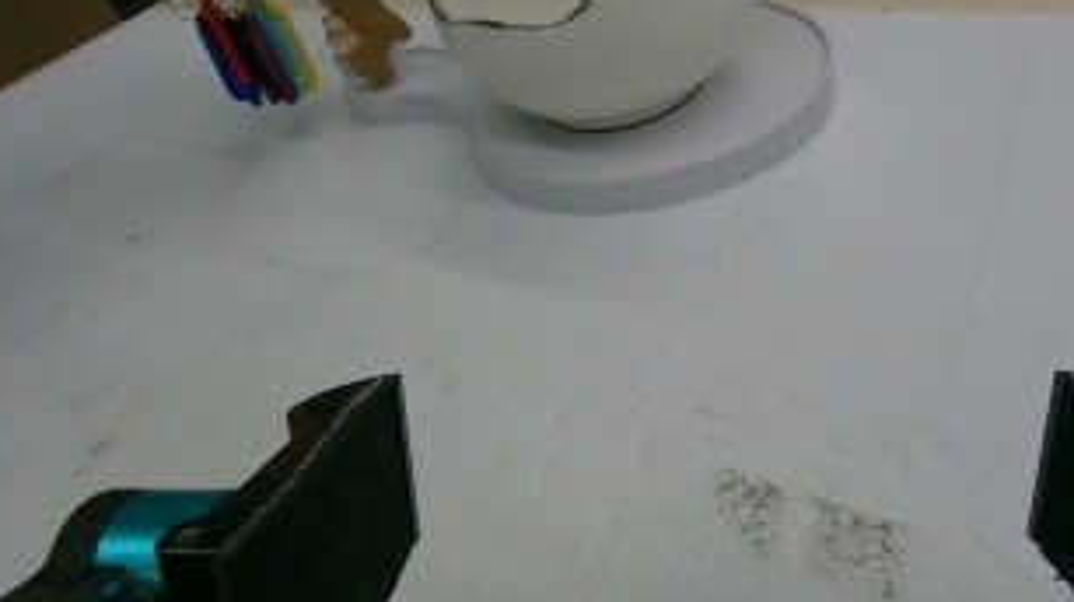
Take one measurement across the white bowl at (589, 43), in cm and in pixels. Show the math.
True size ~ 10.8 cm
Edge pixels: (449, 47), (732, 47)
Size in the image = 732 - 449 = 283 px
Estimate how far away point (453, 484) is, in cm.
22.1
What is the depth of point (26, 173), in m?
0.439
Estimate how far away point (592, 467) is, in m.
0.216
